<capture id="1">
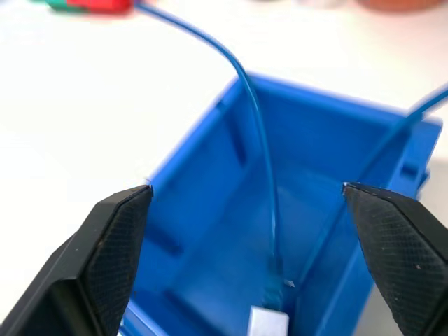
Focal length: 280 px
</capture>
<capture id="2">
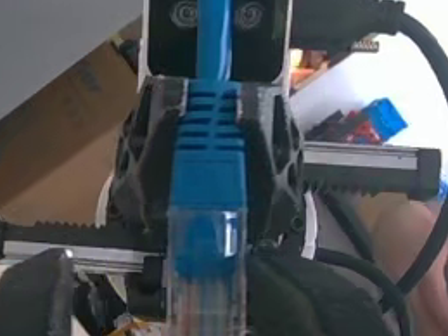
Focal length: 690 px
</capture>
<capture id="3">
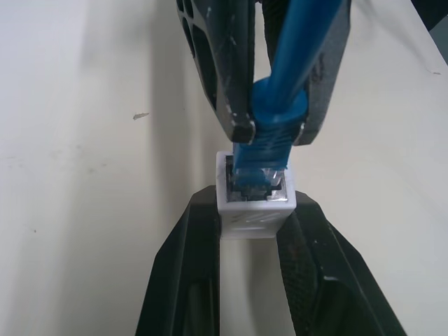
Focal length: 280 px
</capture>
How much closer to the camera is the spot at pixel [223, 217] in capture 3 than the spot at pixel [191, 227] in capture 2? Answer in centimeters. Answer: 2.6 centimeters
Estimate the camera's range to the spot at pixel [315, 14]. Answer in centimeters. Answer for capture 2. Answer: 20.3 centimeters
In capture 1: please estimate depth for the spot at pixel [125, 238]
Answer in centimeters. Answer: 7.4 centimeters
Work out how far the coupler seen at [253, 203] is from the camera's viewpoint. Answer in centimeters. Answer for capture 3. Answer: 7.3 centimeters
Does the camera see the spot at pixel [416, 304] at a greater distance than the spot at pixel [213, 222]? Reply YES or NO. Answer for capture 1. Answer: NO
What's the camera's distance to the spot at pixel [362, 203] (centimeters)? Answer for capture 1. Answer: 9.0 centimeters
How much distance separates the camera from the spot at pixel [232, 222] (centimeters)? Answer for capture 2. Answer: 10.5 centimeters
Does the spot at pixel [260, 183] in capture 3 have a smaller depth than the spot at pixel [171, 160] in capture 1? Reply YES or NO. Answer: YES
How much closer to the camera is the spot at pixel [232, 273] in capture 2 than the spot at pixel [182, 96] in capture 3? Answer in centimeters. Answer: 3.6 centimeters
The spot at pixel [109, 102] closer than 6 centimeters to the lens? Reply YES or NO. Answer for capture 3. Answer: NO
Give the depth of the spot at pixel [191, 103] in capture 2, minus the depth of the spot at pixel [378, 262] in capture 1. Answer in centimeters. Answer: 4.2 centimeters
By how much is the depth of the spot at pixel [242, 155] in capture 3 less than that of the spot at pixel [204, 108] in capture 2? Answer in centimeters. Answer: 5.8 centimeters
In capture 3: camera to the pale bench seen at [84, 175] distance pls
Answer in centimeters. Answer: 11.3 centimeters
